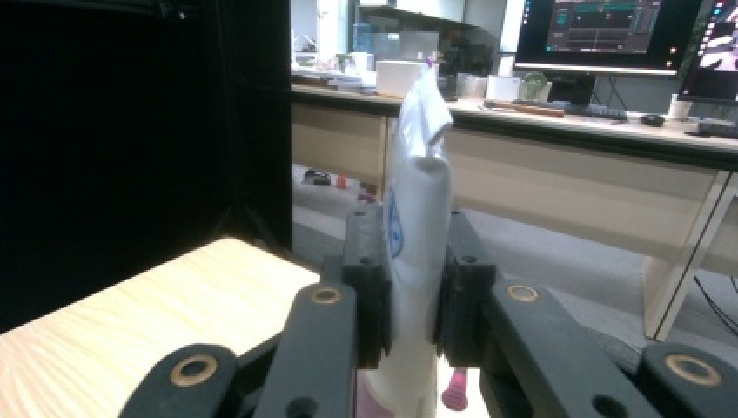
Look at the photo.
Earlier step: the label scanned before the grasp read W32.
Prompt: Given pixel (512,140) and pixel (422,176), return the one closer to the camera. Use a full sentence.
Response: Between pixel (512,140) and pixel (422,176), the one more in the foreground is pixel (422,176).

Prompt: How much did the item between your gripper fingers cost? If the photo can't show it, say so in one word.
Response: Unknown

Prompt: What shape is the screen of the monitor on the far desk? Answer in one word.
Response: Rectangular

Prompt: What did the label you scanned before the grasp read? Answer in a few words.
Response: It read W32.

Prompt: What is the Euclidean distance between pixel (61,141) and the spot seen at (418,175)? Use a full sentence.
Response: The straight-line distance between pixel (61,141) and the spot seen at (418,175) is 51.3in.

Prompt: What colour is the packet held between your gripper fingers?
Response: The packet is mostly white.

